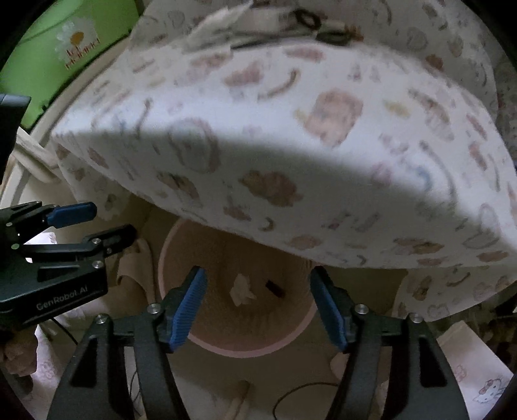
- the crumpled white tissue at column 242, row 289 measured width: 5 centimeters
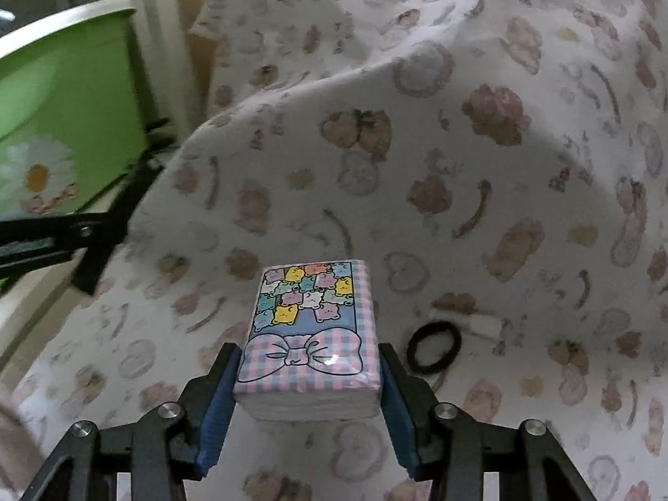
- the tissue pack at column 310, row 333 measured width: 5 centimeters
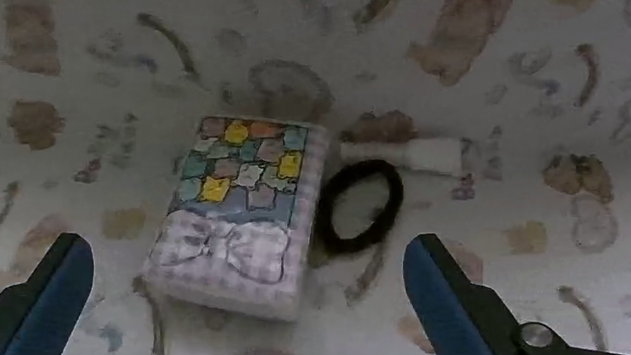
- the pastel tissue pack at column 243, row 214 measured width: 5 centimeters
